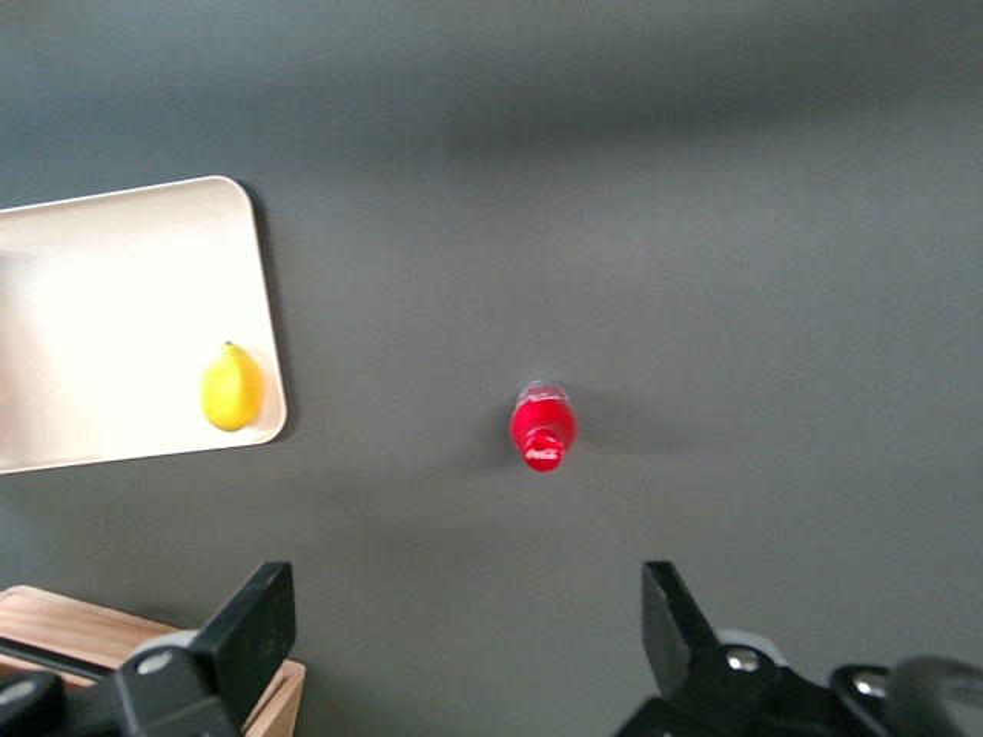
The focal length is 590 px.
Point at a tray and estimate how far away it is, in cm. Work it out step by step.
Pixel: (128, 287)
Opposite edges: (115, 194), (145, 455)
Span in pixels = √((145 - 115)² + (455 - 194)²) = 263 px
Actual span ≈ 26.7 cm
Distance = focal length × actual span / span in pixels = 590 × 26.7 / 263 = 59.9 cm
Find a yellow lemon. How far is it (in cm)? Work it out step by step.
Pixel: (234, 380)
Opposite edges: (232, 344), (232, 430)
Span in pixels = 430 - 344 = 86 px
Actual span ≈ 8.3 cm
Distance = focal length × actual span / span in pixels = 590 × 8.3 / 86 = 56.9 cm
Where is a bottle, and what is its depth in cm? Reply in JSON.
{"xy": [544, 423], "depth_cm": 42.2}
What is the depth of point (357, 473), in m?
0.60
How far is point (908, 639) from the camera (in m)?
0.57
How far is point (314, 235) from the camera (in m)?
0.58
